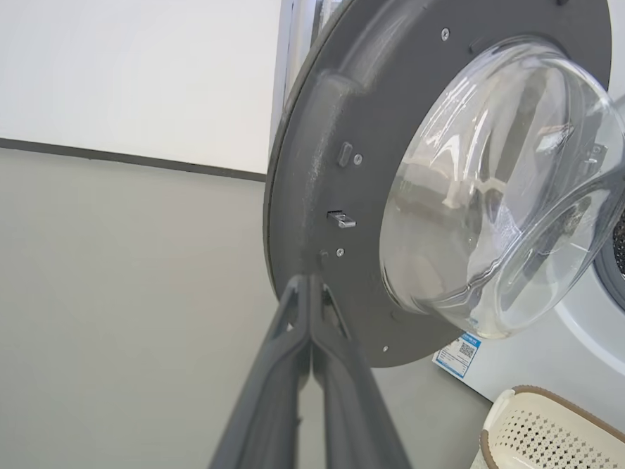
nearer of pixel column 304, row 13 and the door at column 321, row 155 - the door at column 321, row 155
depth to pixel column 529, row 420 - 56 centimeters
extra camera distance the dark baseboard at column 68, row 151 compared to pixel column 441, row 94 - 123 centimeters
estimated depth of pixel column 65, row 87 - 137 centimeters
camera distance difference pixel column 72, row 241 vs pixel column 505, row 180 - 69 centimeters
